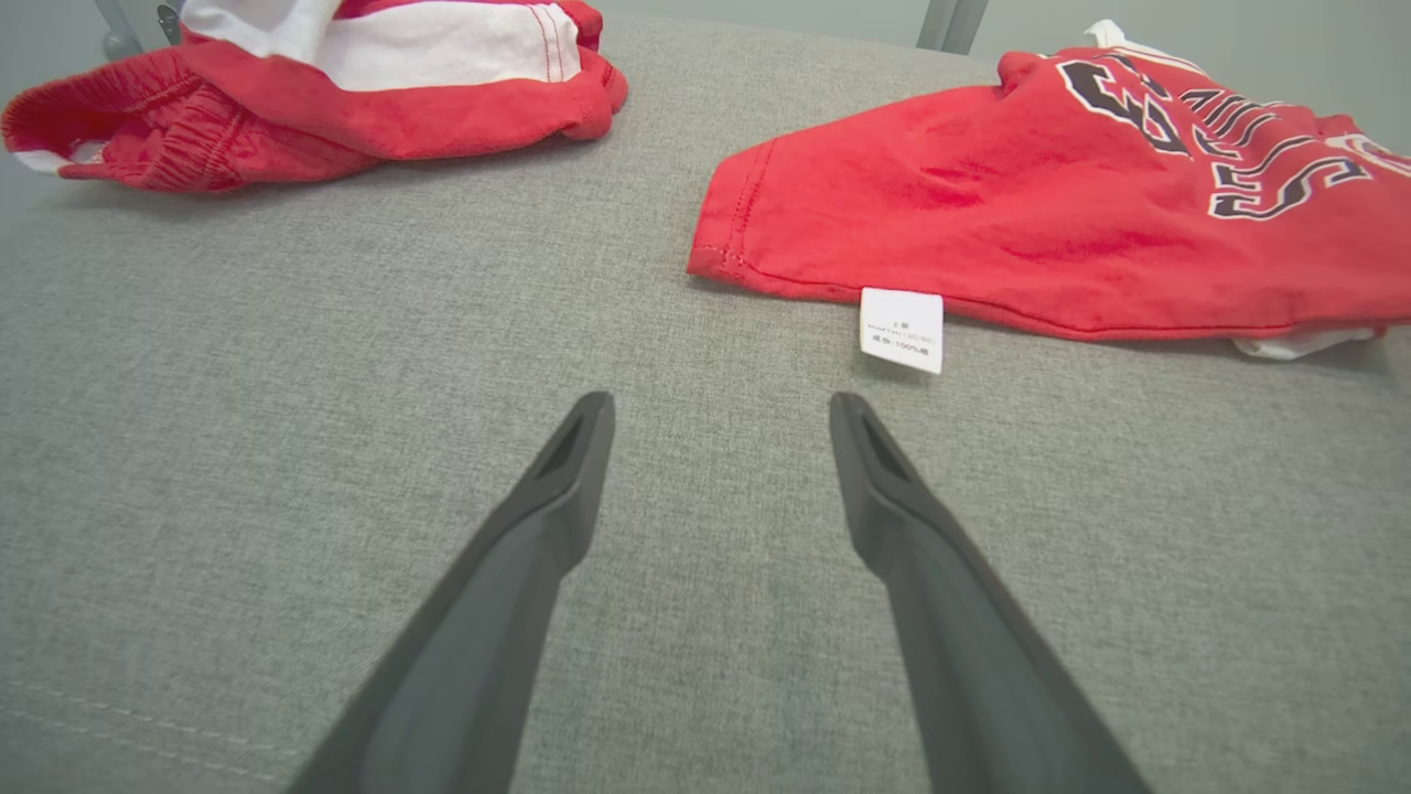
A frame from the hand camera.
Prompt: How wide is the label where the fingers would close on it?
Response: The label: about 2.7cm.

Prompt: I need to know which is nearer the camera, the garment or the label.
Response: Should be the label.

Prompt: Depth estimate for the shorts, please.
Response: Its depth is about 19.2cm.

Prompt: Determine the distance from the label to the shorts.
Response: Straight line: 22.2cm.

